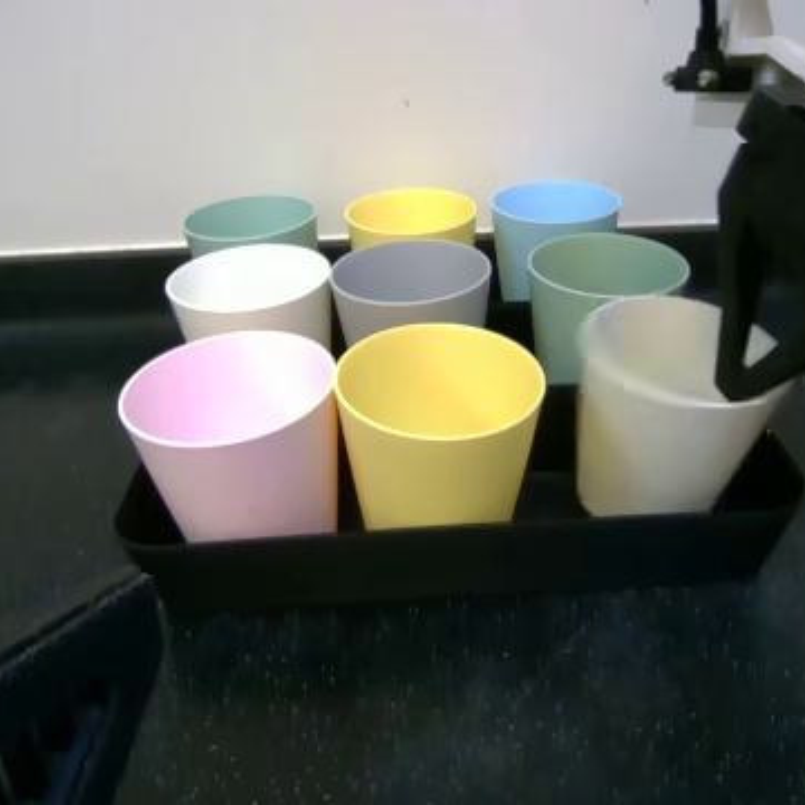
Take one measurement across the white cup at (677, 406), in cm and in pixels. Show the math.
Physical size ~ 7.5 cm
Edges: (577, 403), (774, 409)
Apparent size = sqrt((774 - 577)**2 + (409 - 403)**2) = 197 px
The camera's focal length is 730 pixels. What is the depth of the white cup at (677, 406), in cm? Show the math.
Depth = focal length * physical size / apparent size = 730 * 7.5 / 197 = 27.8 cm
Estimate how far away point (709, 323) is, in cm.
30.9
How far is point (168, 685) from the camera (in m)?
0.267
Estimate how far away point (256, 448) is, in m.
0.245
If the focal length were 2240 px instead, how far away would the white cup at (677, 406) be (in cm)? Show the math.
Depth = focal length * physical size / apparent size = 2240 * 7.5 / 197 = 85.3 cm
